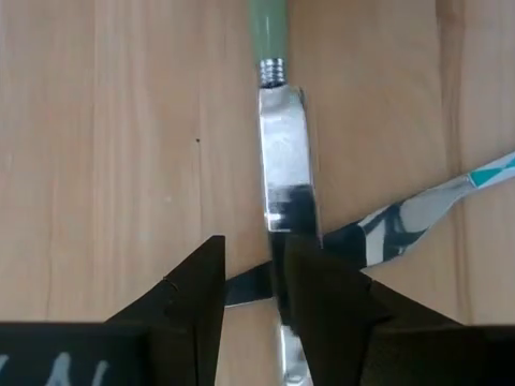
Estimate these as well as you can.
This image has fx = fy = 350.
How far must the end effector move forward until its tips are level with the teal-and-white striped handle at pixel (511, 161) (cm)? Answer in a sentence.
Depth-wise, along the approach, the teal-and-white striped handle at pixel (511, 161) lies in front of the fingers by 2.3 cm.

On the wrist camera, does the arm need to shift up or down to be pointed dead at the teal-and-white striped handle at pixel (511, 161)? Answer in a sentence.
In the camera picture, the vertical way to aim at the teal-and-white striped handle at pixel (511, 161) is up.

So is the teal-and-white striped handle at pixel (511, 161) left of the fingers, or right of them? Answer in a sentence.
In the photo, the teal-and-white striped handle at pixel (511, 161) is found to the right of the gripper.

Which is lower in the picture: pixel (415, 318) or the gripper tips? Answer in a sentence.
In the picture, pixel (415, 318) appears lower than the gripper tips.

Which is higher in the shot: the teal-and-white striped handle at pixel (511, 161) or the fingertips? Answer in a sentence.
The teal-and-white striped handle at pixel (511, 161) is higher in the shot.

